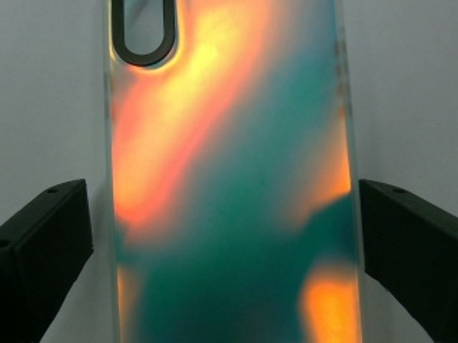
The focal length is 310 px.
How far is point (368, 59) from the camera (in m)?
0.103
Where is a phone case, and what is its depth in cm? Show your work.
Position in the image: (235, 232)
Endpoints: (109, 174), (349, 168)
Span in pixels = sqrt((349 - 109)**2 + (174 - 168)**2) = 240 px
Physical span ~ 6.8 cm
Depth = focal length * physical span / span in pixels = 310 * 6.8 / 240 = 8.8 cm
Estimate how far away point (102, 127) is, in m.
0.108
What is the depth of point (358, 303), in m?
0.084
